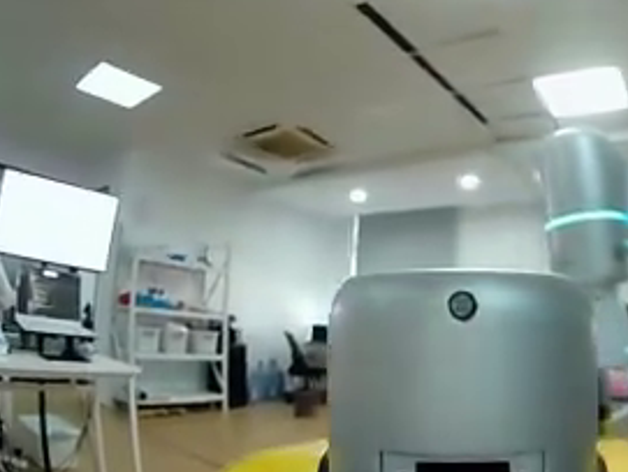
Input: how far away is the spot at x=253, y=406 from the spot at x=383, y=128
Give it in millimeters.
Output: That's roughly 3252 millimeters.
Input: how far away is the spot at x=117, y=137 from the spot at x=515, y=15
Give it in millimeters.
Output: That's roughly 3963 millimeters.
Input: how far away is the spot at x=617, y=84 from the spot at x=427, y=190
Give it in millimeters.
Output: That's roughly 2719 millimeters.
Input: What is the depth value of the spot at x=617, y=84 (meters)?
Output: Roughly 2.74 meters from the viewpoint.
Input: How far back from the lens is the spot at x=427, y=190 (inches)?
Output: Somewhere near 208 inches.
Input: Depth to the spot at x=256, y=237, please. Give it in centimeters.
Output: 585 centimeters.
